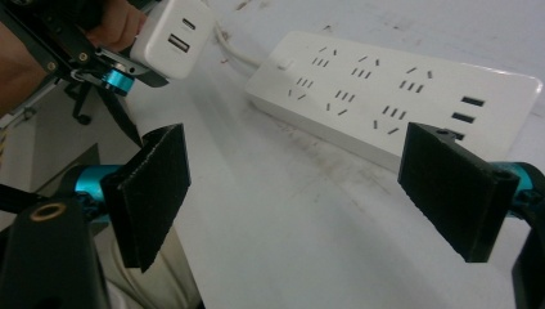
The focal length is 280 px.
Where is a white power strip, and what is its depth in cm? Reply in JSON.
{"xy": [348, 89], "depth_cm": 22.8}
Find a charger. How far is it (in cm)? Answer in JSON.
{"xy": [179, 26], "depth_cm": 15.6}
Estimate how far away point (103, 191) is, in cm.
6.8
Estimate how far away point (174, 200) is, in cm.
9.7
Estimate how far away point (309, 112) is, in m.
0.234
